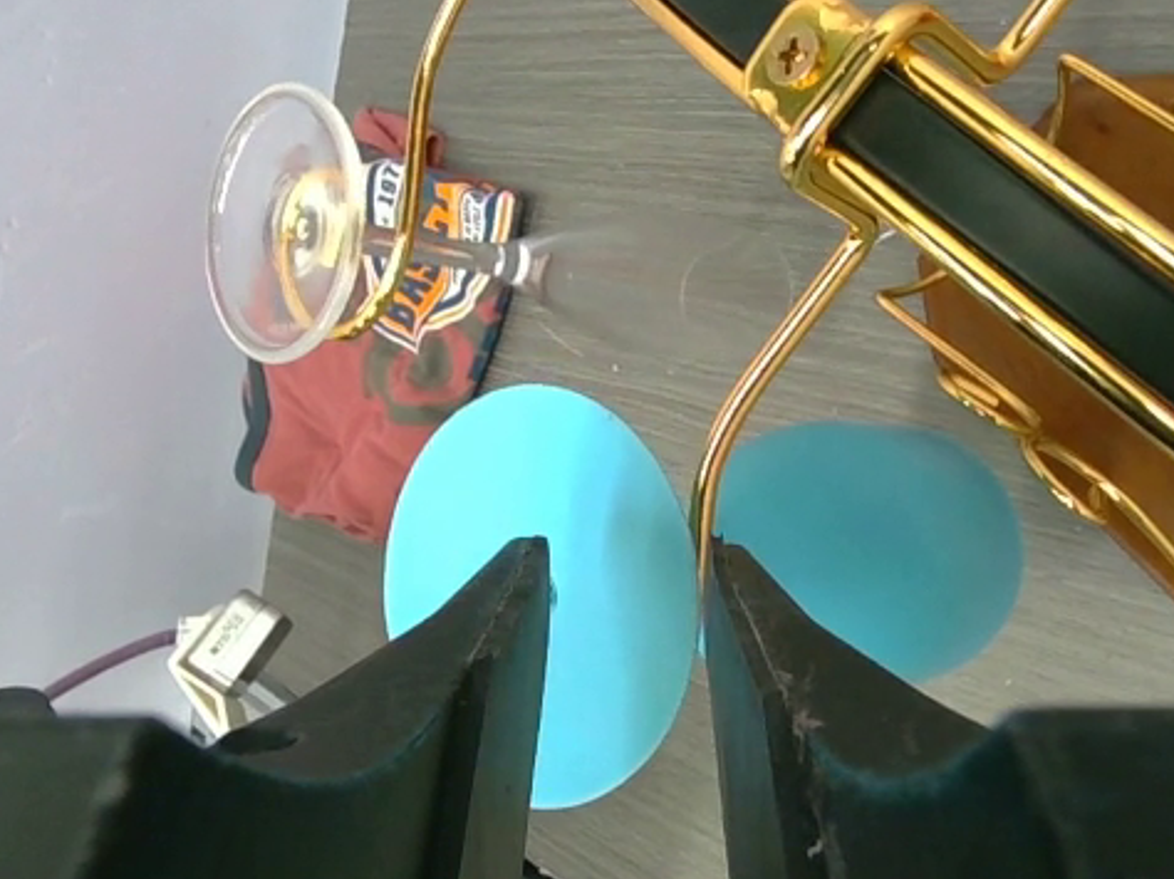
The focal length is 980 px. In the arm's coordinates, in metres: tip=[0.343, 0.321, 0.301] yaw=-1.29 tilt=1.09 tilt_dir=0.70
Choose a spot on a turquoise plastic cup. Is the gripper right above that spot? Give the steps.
Turquoise plastic cup: pixel (528, 461)
Where the gripper would land: (661, 556)
Error right in the image: about -0.028 m
Error up in the image: about 0.015 m
Image right, in the arm's axes = (cos(yaw), sin(yaw)) = (cos(-1.29), sin(-1.29)) = (0.277, -0.961)
Image up, in the arm's axes = (-sin(yaw), cos(yaw)) = (0.961, 0.277)
Move = error right * image right + error up * image up = -0.028 * (0.277, -0.961) + 0.015 * (0.961, 0.277) = (0.007, 0.031) m
Target = tip + move = (0.343, 0.321) + (0.007, 0.031) = (0.350, 0.352) m
Length of the move = sqrt(0.007^2 + 0.031^2) = 0.032 m
Lined up (within 0.02 m)? 0.032 >= 0.02, so no
